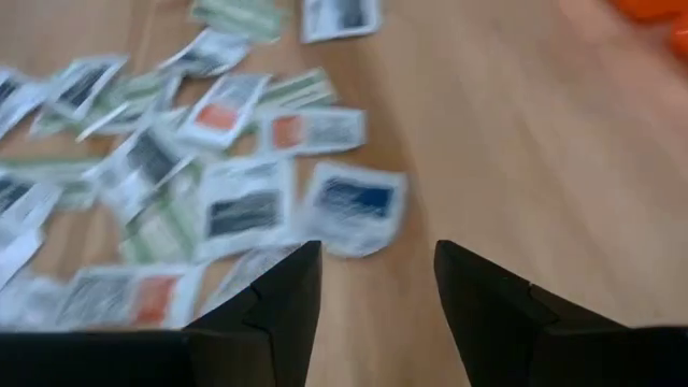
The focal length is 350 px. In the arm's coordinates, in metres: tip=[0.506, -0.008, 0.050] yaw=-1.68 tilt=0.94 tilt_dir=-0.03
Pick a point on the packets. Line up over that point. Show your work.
Packets: at (349, 204)
Going straight down, the gripper lands at: (386, 298)
Offset right in the image ~ -0.016 m
Offset up in the image ~ 0.047 m
Image right, in the arm's axes = (cos(yaw), sin(yaw)) = (cos(-1.68), sin(-1.68)) = (-0.109, -0.994)
Image up, in the arm's axes = (-sin(yaw), cos(yaw)) = (0.994, -0.109)
Move = offset right * image right + offset up * image up = -0.016 * (-0.109, -0.994) + 0.047 * (0.994, -0.109) = (0.048, 0.011) m
Goal = tip + move = (0.506, -0.008) + (0.048, 0.011) = (0.554, 0.003) m
Distance to move = sqrt(0.048**2 + 0.011**2) = 0.049 m
Lined up before the move (within 0.02 m)? 0.049 >= 0.02, so no
